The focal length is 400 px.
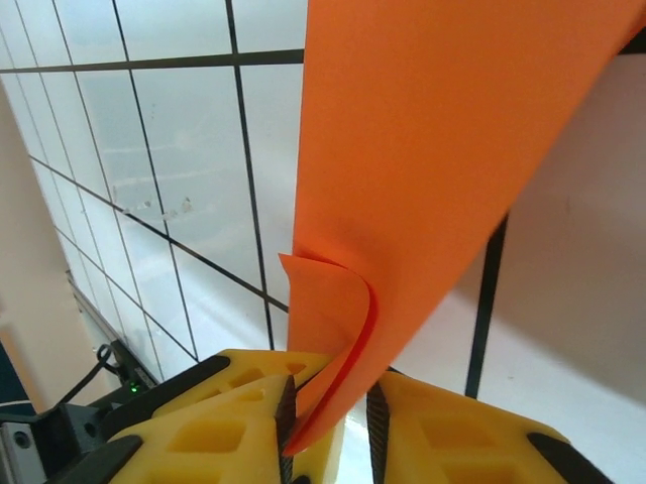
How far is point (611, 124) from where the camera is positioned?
0.071 metres

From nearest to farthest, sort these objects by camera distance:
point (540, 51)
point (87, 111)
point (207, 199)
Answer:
point (540, 51) → point (207, 199) → point (87, 111)

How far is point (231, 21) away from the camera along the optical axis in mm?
136

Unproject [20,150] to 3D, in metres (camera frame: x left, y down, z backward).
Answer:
(0.407, -0.129, -0.532)

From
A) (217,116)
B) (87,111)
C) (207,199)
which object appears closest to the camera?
(217,116)

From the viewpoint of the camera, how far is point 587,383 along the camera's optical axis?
0.295 feet

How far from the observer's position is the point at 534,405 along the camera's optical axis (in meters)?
0.102

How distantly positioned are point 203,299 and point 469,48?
207 mm

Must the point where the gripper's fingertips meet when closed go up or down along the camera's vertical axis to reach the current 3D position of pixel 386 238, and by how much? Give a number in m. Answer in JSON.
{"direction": "up", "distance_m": 0.036}

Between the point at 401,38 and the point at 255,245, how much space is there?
110 mm

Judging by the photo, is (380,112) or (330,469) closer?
(380,112)

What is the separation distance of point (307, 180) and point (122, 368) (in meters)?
0.445

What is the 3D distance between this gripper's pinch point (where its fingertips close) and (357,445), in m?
0.093

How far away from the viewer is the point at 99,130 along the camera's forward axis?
27.6 cm

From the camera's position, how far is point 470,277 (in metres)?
0.103

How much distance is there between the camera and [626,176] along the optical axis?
7.2 centimetres

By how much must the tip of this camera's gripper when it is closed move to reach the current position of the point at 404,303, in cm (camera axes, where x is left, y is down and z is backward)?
(-2.0, -1.9, -1.3)

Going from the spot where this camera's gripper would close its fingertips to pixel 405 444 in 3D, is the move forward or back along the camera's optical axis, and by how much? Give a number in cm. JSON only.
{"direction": "back", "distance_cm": 3.1}

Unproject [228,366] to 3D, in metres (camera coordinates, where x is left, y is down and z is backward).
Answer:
(0.029, 0.037, -0.122)

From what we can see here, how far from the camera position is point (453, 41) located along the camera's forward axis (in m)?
0.079

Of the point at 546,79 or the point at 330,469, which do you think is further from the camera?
the point at 330,469

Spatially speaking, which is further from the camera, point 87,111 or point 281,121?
point 87,111

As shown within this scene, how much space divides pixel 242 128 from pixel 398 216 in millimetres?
80

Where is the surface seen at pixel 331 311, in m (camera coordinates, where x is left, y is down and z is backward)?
(-0.003, 0.022, -0.133)

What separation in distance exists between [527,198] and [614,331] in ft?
0.108

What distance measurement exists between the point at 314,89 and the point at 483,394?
0.324 ft

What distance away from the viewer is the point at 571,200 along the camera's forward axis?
0.262 ft
